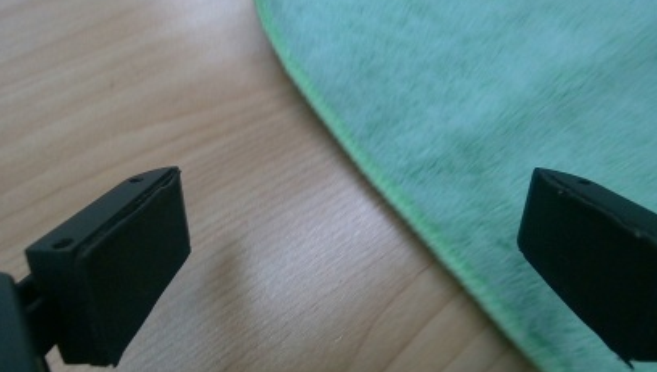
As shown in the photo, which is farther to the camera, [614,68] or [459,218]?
[614,68]

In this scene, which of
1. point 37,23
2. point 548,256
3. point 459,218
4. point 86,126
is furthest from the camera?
point 37,23

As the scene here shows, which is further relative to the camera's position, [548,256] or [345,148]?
[345,148]

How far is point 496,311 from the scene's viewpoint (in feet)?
0.338

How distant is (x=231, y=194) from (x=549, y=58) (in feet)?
0.459

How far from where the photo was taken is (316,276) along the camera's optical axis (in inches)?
4.31

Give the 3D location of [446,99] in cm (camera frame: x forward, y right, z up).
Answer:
(13.7, 4.7, 3.4)

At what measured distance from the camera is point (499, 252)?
4.36 inches

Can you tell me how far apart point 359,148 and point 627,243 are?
0.270ft

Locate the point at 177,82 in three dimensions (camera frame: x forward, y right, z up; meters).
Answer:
(0.144, -0.062, 0.043)

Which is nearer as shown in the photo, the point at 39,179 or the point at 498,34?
the point at 39,179

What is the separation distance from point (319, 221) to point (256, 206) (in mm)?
22

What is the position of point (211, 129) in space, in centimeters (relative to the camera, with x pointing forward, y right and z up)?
(13.4, -4.5, 2.2)

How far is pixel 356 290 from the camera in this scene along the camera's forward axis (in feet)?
0.352

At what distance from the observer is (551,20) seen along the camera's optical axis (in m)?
0.153

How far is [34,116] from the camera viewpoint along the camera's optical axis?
5.46 inches

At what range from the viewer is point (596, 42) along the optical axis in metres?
0.147

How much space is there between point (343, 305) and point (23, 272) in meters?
0.103

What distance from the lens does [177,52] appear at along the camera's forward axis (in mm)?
151

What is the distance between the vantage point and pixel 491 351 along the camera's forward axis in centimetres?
9.9

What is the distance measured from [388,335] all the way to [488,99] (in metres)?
0.096

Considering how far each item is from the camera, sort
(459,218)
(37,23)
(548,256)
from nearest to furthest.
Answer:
1. (548,256)
2. (459,218)
3. (37,23)

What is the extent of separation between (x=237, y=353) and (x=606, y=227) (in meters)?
0.096
